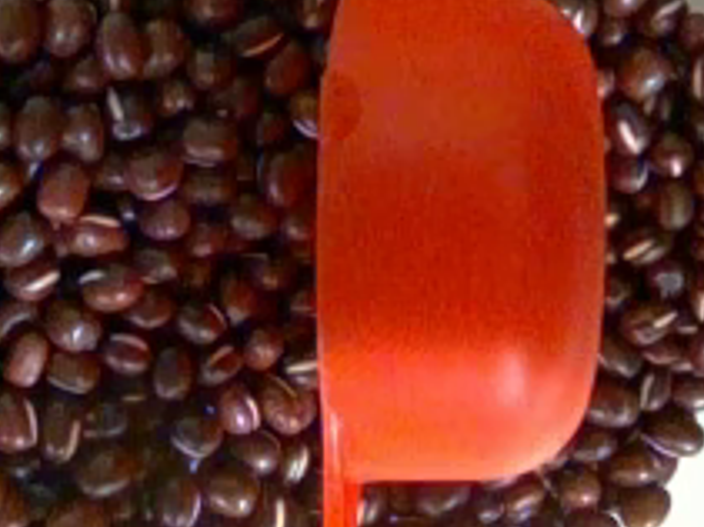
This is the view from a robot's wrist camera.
the surface at 178,331 z-depth = 13.0 cm.
viewer distance to the surface at 165,511 = 13.6 cm.
the surface at 628,85 distance to camera = 12.9 cm.
range the surface at 468,388 to the surface at 165,511 = 4.7 cm.
real distance the surface at 515,418 to the surface at 482,405 = 0.4 cm.
distance camera to the surface at 482,405 = 11.0 cm.
the surface at 515,418 depth (from camera) = 11.2 cm.
the surface at 468,388 depth value = 10.9 cm.
